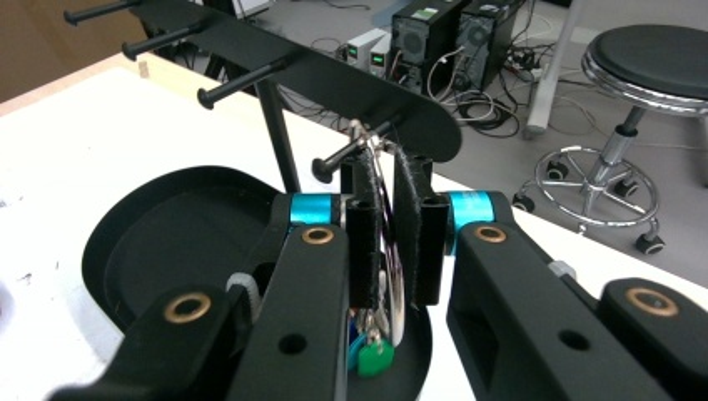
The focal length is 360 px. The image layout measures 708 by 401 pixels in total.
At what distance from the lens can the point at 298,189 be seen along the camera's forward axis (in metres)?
0.271

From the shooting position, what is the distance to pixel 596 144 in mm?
1366

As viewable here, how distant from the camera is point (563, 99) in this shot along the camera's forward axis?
5.165ft

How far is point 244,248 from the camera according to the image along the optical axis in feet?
1.038

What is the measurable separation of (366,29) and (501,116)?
1057mm

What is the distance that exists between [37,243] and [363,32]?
2.081 meters

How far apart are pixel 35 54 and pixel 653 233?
2331 millimetres

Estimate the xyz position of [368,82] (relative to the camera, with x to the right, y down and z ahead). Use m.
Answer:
(0.006, -0.046, 0.141)

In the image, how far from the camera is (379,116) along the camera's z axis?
146mm

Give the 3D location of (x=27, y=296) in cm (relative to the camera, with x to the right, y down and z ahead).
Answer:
(-26.8, 7.9, 29.6)

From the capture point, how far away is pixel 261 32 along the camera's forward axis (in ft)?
0.537

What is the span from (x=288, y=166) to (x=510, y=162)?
1246 mm

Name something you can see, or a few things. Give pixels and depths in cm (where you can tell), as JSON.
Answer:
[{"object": "metal key ring", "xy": [379, 177]}, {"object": "black oval tray", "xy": [126, 251], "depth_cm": 31.9}, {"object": "stool", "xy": [652, 62], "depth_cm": 72.7}, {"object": "black peg rack", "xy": [334, 79], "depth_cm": 15.0}]

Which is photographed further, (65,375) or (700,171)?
(700,171)

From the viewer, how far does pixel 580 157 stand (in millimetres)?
1291

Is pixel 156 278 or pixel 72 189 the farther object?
pixel 72 189

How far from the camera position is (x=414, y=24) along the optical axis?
4.450 feet

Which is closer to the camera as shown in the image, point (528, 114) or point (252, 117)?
point (252, 117)
